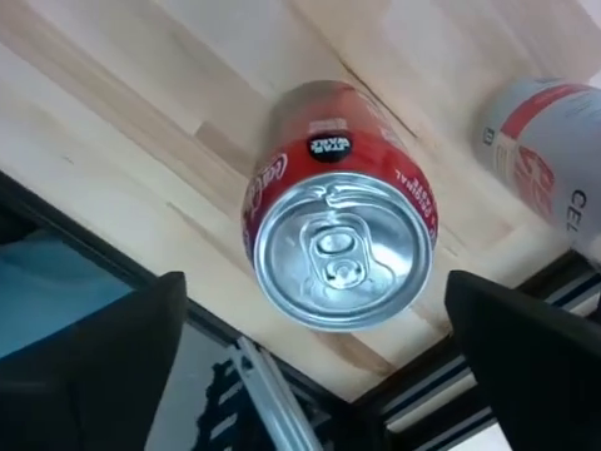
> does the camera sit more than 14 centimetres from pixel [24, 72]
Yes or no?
yes
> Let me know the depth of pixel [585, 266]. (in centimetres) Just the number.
25
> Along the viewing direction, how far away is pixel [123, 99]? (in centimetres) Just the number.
22
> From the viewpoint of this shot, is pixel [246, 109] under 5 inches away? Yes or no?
no
